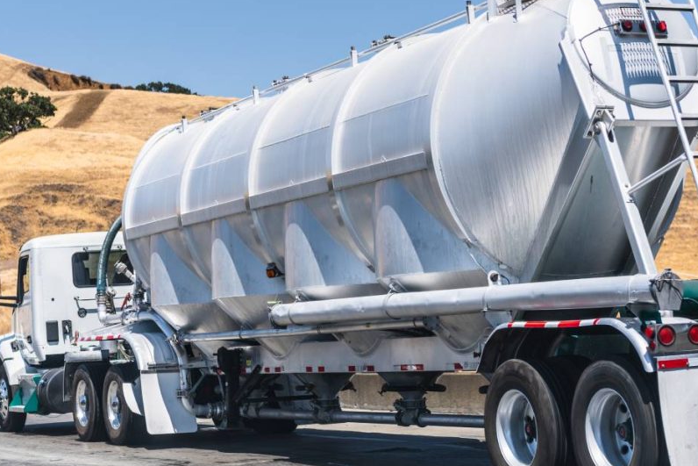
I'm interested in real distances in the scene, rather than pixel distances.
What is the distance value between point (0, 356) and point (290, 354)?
7619 millimetres

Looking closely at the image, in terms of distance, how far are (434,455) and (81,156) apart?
67.0 m

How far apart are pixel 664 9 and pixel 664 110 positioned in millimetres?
846

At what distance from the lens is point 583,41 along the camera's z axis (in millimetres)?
9599

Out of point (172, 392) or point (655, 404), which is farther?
point (172, 392)

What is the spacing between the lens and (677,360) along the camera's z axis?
8.16m

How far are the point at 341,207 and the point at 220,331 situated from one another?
3681 millimetres

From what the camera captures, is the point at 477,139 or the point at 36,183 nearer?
the point at 477,139

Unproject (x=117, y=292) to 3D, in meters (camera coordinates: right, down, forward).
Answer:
(-3.26, 0.84, 18.28)

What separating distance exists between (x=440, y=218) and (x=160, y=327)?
643 cm

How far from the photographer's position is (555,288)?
29.6 feet

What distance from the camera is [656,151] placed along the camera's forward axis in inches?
388

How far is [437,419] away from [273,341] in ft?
9.93

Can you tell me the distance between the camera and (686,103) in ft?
32.5

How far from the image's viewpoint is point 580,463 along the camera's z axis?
29.0 ft

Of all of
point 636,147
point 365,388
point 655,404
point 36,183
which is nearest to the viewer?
point 655,404

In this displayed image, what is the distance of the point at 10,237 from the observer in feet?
211

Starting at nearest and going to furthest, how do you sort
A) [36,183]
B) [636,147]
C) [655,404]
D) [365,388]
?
[655,404] → [636,147] → [365,388] → [36,183]

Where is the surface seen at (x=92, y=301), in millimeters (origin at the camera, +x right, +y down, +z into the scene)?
(-3768, 1005, 19119)

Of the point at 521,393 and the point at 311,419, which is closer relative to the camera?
the point at 521,393

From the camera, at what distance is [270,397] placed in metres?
14.9

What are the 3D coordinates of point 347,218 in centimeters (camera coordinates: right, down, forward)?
(-1, -13, 1197)

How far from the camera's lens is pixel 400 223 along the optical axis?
1114 cm
